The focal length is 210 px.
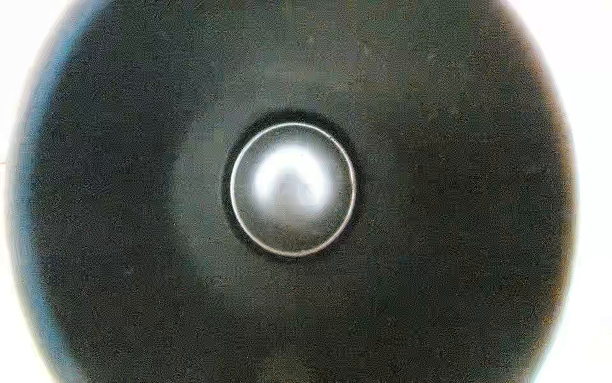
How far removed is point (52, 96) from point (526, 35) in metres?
0.118

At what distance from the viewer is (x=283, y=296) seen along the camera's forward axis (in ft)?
0.347

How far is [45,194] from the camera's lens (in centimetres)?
5.5

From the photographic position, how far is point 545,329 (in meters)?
0.046

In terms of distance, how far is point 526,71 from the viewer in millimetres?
54

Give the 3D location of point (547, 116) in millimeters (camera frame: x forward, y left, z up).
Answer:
(52, -61, 16)

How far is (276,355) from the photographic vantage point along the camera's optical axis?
6.4cm

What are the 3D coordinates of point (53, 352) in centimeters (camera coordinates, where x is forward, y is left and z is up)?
(4.7, 5.4, -3.4)

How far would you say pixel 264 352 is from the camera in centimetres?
8.0

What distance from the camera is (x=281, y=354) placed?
2.52 inches

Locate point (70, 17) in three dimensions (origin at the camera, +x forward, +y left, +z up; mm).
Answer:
(51, 55, 38)

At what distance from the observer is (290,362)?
0.083 meters

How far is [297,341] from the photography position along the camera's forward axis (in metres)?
0.086
